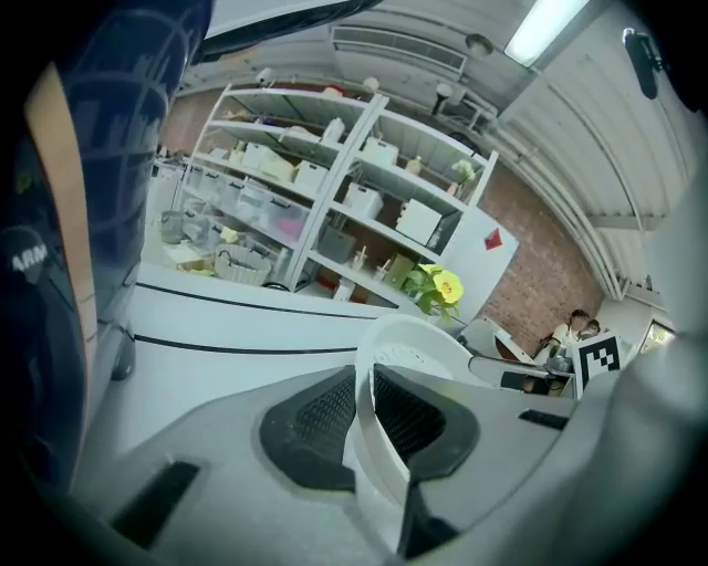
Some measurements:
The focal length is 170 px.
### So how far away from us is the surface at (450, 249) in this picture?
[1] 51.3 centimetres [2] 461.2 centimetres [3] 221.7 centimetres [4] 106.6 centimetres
4

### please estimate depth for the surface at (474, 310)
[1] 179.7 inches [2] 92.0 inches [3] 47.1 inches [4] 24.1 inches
3

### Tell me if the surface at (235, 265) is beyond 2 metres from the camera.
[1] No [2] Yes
1

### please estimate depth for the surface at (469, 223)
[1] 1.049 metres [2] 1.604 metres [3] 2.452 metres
1

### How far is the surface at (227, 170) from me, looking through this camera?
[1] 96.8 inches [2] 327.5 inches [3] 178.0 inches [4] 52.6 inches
4

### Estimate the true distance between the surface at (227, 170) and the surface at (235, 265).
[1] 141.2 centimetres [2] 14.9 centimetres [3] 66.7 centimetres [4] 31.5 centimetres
1

